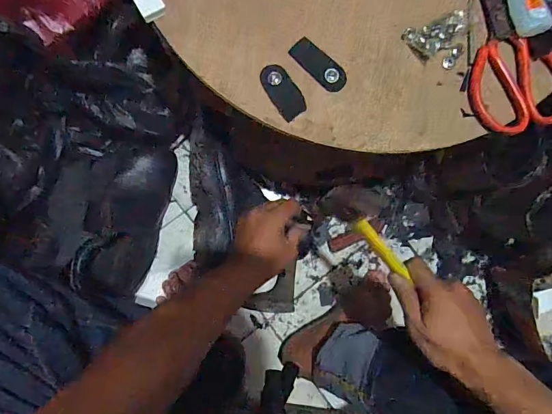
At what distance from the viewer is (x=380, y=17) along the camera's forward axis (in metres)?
0.390

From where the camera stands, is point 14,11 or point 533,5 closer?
point 533,5

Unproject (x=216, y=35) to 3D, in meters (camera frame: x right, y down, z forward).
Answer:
(-0.059, -0.170, 0.379)

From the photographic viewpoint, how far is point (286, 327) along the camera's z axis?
68.7 cm

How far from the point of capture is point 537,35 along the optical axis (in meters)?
0.385

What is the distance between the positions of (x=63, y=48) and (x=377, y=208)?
574mm

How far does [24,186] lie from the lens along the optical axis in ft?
1.867

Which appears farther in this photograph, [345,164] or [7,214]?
[345,164]

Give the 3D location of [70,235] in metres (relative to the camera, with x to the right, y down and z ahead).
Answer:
(-0.321, 0.044, 0.596)

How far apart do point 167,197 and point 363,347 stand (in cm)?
40.6

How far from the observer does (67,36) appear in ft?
1.838

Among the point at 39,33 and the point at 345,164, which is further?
the point at 345,164

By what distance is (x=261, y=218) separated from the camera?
49.3 cm

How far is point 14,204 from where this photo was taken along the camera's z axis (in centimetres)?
56.0

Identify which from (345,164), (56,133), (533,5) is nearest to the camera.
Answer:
(533,5)

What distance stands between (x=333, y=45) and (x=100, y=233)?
0.450 m

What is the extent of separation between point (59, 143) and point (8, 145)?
6.5cm

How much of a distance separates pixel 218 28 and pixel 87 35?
12.28 inches

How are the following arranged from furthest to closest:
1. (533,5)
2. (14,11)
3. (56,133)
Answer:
1. (56,133)
2. (14,11)
3. (533,5)

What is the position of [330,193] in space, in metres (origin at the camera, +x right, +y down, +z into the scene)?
(0.100, -0.024, 0.700)

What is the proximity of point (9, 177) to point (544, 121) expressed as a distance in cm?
68.1

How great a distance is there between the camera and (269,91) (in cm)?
37.6

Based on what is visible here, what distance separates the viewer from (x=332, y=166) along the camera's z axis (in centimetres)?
69.5
